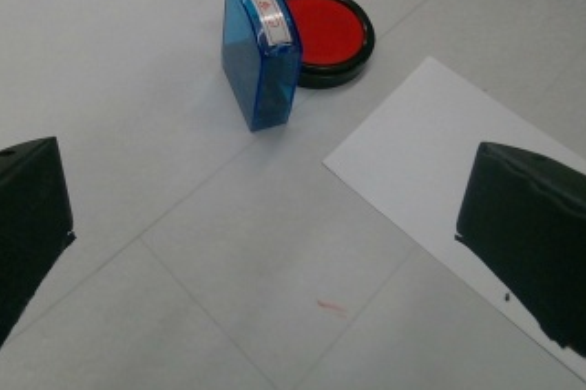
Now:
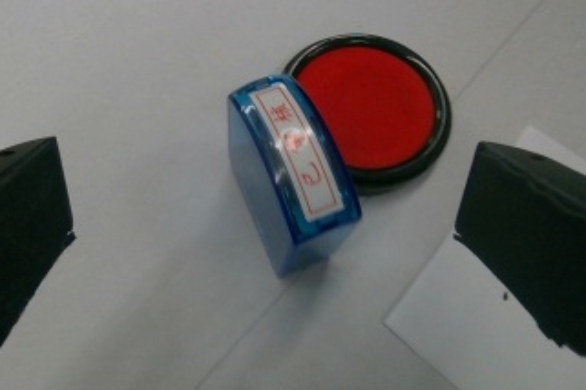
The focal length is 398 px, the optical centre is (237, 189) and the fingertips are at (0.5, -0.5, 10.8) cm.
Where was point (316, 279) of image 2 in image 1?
[277, 135]
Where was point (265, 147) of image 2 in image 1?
[253, 20]
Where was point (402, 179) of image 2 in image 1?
[337, 73]
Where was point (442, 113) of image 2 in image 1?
[368, 37]
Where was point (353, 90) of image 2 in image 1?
[308, 19]
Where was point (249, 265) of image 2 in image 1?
[231, 124]
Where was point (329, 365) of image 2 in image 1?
[282, 184]
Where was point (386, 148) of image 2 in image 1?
[328, 53]
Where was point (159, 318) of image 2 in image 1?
[166, 151]
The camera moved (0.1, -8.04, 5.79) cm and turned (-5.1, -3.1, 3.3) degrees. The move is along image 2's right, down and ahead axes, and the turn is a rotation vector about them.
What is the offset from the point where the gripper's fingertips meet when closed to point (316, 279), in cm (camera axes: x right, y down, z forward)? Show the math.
Match in image 1: (277, 135)
Lens distortion: small
With the camera's turn undone = (277, 135) rotated by (5.1, 3.1, -3.3) degrees = (295, 95)
Shift in y = 95 - 279 = -184 px
Pixels from centre = 95 - 189 = -94 px
Depth = (focal length · move down - pixels from centre · move ahead) / shift = (398 · (-8.04) - (-94) · 5.79) / (-184) = (-3199.92 - (-544.26)) / (-184) = -2655.66 / (-184) = 14.4 cm
Right of the camera = (x - centre x) · depth / focal length = (316 - 237) · 14.4 / 398 = 2.9 cm
Down from the camera = (y - centre y) · depth / focal length = (279 - 189) · 14.4 / 398 = 3.3 cm
Offset = (right, down, depth) - fingertips = (2.9, 3.3, 14.4) - (0.5, -0.5, 10.8) = (2.4, 3.8, 3.6) cm
Between the fingers? no
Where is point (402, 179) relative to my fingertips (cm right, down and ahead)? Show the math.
Match in image 1: (337, 73)
Lens distortion: small
With the camera's turn undone = (337, 73) rotated by (5.1, 3.1, -3.3) degrees = (356, 25)
Shift in y = 25 - 179 = -154 px
Pixels from centre = 25 - 189 = -164 px
Depth = (focal length · move down - pixels from centre · move ahead) / shift = (398 · (-8.04) - (-164) · 5.79) / (-154) = (-3199.92 - (-949.56)) / (-154) = -2250.36 / (-154) = 14.6 cm
Right of the camera = (x - centre x) · depth / focal length = (402 - 237) · 14.6 / 398 = 6.1 cm
Down from the camera = (y - centre y) · depth / focal length = (179 - 189) · 14.6 / 398 = -0.4 cm
Offset = (right, down, depth) - fingertips = (6.1, -0.4, 14.6) - (0.5, -0.5, 10.8) = (5.6, 0.1, 3.8) cm
Between the fingers? no
